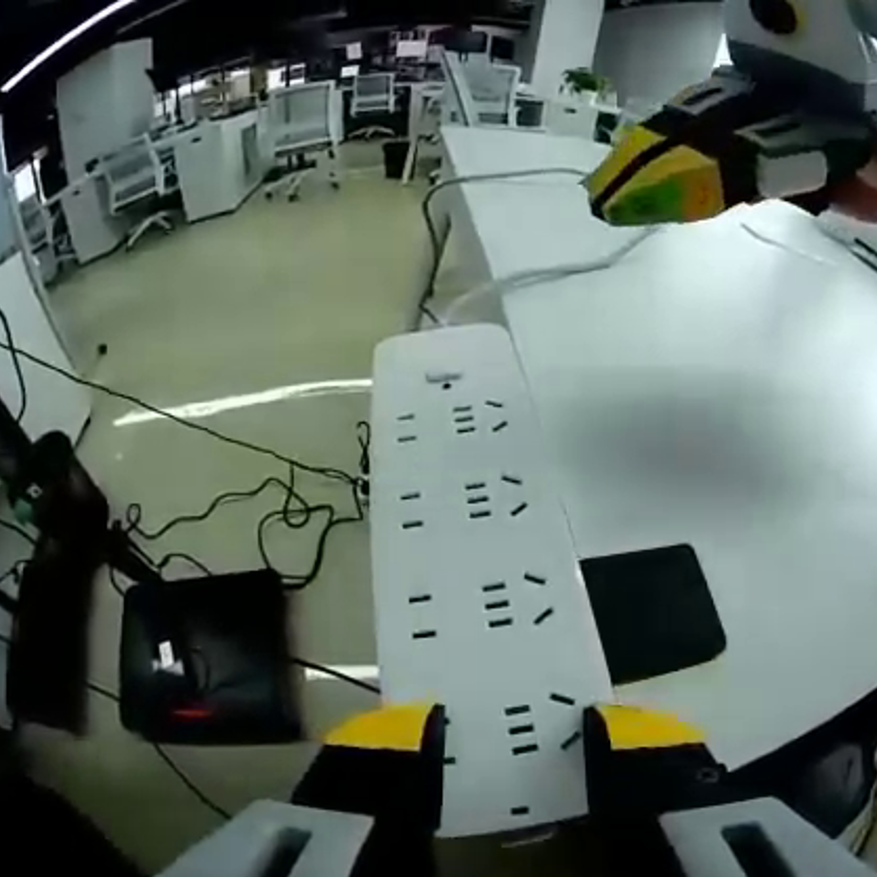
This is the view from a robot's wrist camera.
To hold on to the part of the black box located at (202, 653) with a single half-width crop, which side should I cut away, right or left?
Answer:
right
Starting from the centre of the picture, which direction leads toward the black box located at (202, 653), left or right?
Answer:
left
